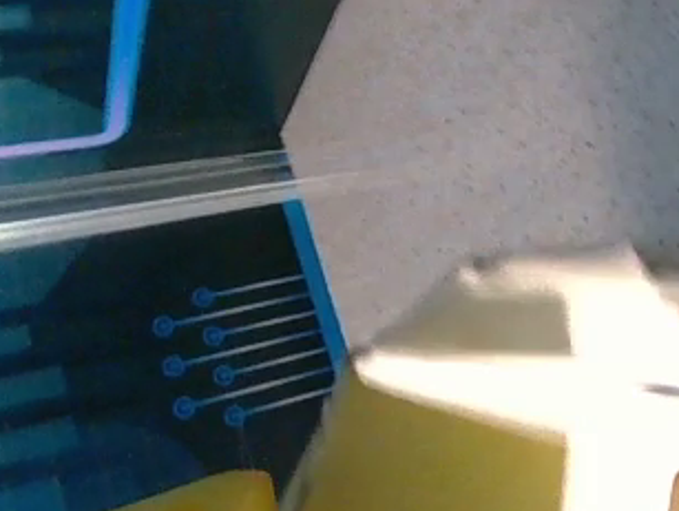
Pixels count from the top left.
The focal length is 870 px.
Has the box at pixel (421, 485) got more than 160mm of space between it and the camera? no
Tell me how far into the scene the surface at (226, 129) sits, measured from the camera. Give it in mm. Reply in plain English. The surface at (226, 129) lies at roughly 771mm from the camera.
Estimate the camera's range to the surface at (343, 233). Give it in mm. Reply in plain English. Seen from the camera, the surface at (343, 233) lies at a depth of 703mm.
Given the surface at (85, 167) and the surface at (359, 94), return the one farther from the camera. Reply in plain English. Checking the surface at (85, 167) against the surface at (359, 94), the farther from the camera turns out to be the surface at (85, 167).
Estimate how far from the lens the surface at (288, 326) is. Give it in mm. Reply in plain English. The estimated depth of the surface at (288, 326) from the camera is 819mm.
How far away from the viewer does the surface at (233, 410) sit, in mm? Reply in plain English. The surface at (233, 410) sits 778mm from the camera.
